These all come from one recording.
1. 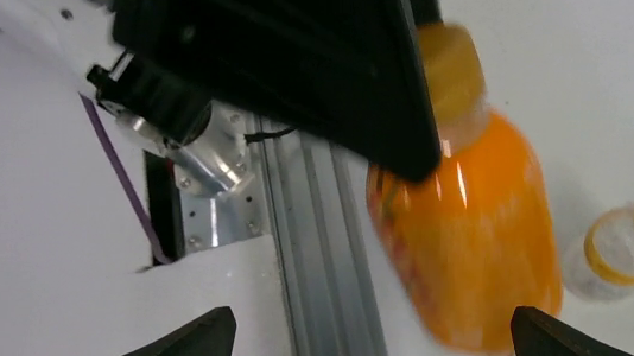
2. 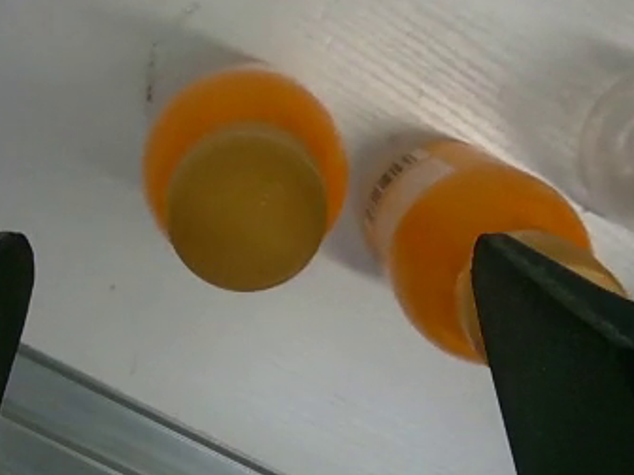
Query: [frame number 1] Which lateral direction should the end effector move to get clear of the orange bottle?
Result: left
